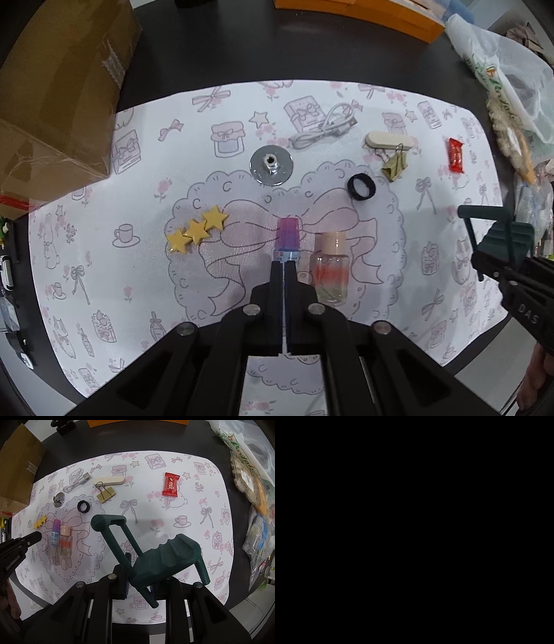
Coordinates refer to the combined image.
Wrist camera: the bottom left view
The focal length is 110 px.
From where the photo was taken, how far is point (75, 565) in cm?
19.0

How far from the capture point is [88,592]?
0.065 metres

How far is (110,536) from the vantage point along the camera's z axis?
72mm

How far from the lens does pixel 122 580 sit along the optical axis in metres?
0.078

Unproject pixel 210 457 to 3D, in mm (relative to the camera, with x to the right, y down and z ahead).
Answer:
(208, -208, 194)

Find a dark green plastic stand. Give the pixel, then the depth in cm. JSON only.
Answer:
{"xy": [165, 558], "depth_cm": 8.3}

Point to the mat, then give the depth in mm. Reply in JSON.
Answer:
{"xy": [197, 506], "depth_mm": 189}

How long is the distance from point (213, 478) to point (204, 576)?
24.7 centimetres

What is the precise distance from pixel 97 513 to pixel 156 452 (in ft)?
0.633

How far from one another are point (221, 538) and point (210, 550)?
44 mm

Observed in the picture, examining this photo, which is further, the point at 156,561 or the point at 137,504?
the point at 137,504

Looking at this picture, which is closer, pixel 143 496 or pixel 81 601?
pixel 81 601

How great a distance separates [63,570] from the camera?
0.190m

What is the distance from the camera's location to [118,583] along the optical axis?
0.245 ft

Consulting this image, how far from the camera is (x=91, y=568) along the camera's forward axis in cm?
18.9

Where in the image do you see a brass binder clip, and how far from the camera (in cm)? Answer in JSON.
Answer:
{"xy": [105, 493], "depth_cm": 18.5}

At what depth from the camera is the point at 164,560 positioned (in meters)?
0.079

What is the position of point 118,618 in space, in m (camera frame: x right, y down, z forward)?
(-0.046, 0.206, 0.181)

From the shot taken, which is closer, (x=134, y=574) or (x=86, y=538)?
(x=134, y=574)

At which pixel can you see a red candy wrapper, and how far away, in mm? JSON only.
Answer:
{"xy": [170, 484], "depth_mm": 179}

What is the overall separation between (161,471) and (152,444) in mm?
89
